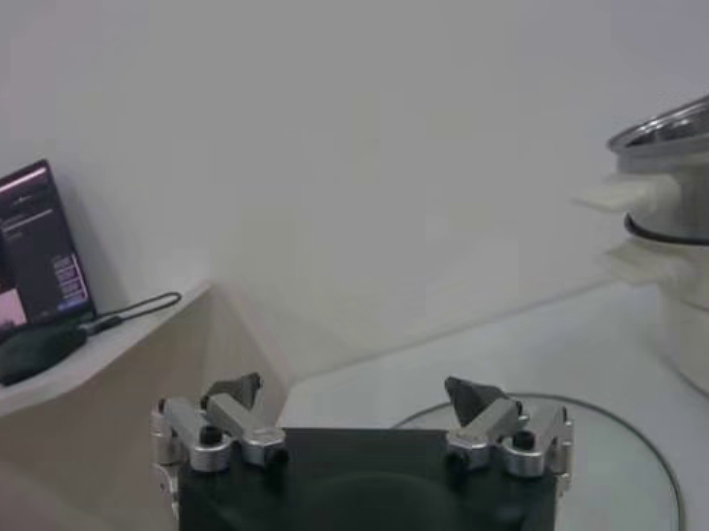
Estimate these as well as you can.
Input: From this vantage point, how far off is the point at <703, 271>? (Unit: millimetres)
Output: It's 338 millimetres away.
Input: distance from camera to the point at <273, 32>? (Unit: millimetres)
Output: I'd estimate 642 millimetres.
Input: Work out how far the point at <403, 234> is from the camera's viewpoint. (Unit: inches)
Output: The point at <403, 234> sits about 27.1 inches away.
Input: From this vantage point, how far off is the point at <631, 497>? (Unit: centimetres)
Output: Its depth is about 34.4 centimetres.
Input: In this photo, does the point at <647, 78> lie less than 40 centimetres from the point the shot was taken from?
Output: nope
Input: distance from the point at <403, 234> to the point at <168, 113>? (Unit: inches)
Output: They're about 15.1 inches apart.
